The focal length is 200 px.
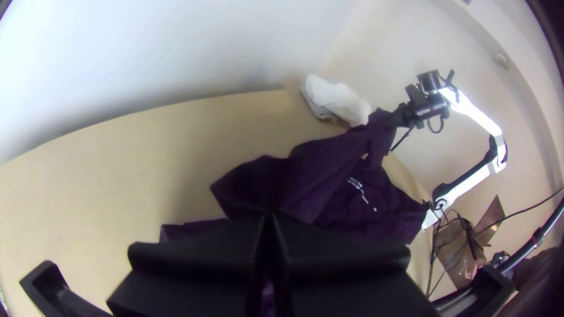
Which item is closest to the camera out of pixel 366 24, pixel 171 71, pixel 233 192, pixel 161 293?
pixel 161 293

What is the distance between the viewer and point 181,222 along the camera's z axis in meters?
0.253

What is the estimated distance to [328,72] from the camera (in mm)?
1214

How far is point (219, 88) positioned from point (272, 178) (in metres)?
0.694

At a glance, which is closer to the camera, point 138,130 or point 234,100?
point 138,130

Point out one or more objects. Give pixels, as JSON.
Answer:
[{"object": "dark shirt", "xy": [328, 176]}]

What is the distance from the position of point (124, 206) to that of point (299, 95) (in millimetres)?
665

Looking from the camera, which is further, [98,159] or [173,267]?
[98,159]

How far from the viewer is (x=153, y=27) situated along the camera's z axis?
37.6 cm

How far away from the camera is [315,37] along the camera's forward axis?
33.94 inches

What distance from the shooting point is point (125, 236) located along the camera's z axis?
0.662ft

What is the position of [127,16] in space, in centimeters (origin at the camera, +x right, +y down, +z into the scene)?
(-33.6, -35.0, 29.9)

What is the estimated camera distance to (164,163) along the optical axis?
30.3cm

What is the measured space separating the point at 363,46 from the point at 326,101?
104.0 cm

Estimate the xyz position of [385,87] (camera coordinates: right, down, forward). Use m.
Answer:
(1.125, -0.724, 1.612)

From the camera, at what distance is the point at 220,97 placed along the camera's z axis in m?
0.500

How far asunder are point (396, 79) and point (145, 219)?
6.767ft

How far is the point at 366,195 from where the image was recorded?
1.478 feet
